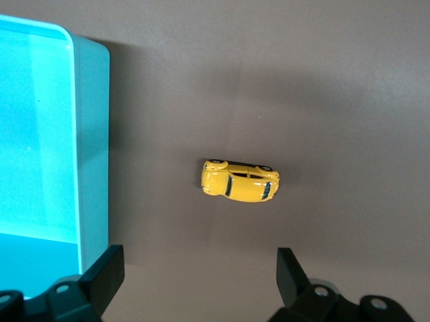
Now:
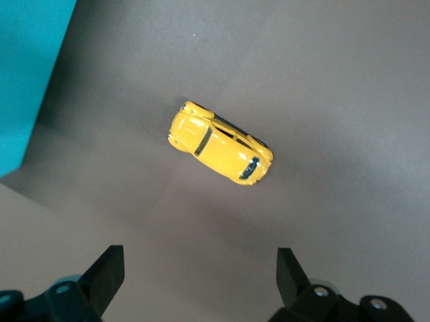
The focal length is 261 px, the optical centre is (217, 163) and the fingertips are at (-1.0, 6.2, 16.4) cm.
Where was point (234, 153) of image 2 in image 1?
[251, 185]
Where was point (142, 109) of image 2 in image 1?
[177, 176]
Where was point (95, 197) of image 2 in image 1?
[167, 246]
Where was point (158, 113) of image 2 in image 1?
[189, 175]
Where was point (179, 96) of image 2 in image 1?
[199, 159]
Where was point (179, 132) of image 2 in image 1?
[208, 184]
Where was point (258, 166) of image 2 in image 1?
[271, 185]
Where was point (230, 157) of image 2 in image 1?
[249, 189]
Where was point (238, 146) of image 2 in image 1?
[253, 180]
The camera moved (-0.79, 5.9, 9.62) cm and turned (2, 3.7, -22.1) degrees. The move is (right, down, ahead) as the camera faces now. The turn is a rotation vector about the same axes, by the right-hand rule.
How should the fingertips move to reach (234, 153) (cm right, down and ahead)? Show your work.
In image 1: (251, 185)
Lens distortion: small
Without the rotation = (251, 185) rotated by (-2, -3.7, 22.1) degrees = (222, 202)
Parallax in y = 202 − 153 = 49 px
Pixels from centre = 202 − 163 = 39 px
Depth = (focal length × move down − pixels from centre × move ahead) / parallax = (261 × 5.9 − 39 × 9.62) / 49 = (1539.9 − 375.18) / 49 = 1164.72 / 49 = 23.8 cm
Right of the camera = (x − centre x) × depth / focal length = (234 − 217) × 23.8 / 261 = 1.6 cm
Down from the camera = (y − centre y) × depth / focal length = (153 − 163) × 23.8 / 261 = -0.9 cm
Offset = (right, down, depth) − fingertips = (1.6, -0.9, 23.8) − (-1.0, 6.2, 16.4) = (2.6, -7.1, 7.4) cm
Would the fingertips close on that exact spot? no
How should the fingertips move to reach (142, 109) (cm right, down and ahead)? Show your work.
In image 1: (177, 176)
Lens distortion: small
Without the rotation = (177, 176) rotated by (-2, -3.7, 22.1) degrees = (156, 166)
Parallax in y = 166 − 109 = 57 px
Pixels from centre = 166 − 163 = 3 px
Depth = (focal length × move down − pixels from centre × move ahead) / parallax = (261 × 5.9 − 3 × 9.62) / 57 = (1539.9 − 28.86) / 57 = 1511.04 / 57 = 26.5 cm
Right of the camera = (x − centre x) × depth / focal length = (142 − 217) × 26.5 / 261 = -7.6 cm
Down from the camera = (y − centre y) × depth / focal length = (109 − 163) × 26.5 / 261 = -5.5 cm
Offset = (right, down, depth) − fingertips = (-7.6, -5.5, 26.5) − (-1.0, 6.2, 16.4) = (-6.6, -11.7, 10.1) cm
Would the fingertips close on that exact spot? no
